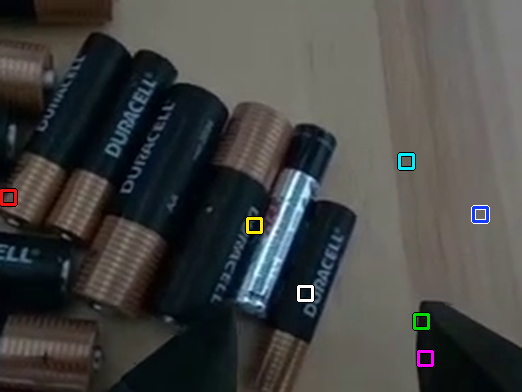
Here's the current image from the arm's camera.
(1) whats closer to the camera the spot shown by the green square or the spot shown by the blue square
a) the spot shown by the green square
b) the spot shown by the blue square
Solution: a)
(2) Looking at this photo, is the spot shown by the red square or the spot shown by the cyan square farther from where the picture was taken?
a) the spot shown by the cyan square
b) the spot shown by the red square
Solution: a)
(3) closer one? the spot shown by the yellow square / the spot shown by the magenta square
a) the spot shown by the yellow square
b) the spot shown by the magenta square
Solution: b)
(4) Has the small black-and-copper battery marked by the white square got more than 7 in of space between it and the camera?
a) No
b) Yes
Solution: a)
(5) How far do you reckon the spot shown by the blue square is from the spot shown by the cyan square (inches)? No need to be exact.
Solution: 1 in
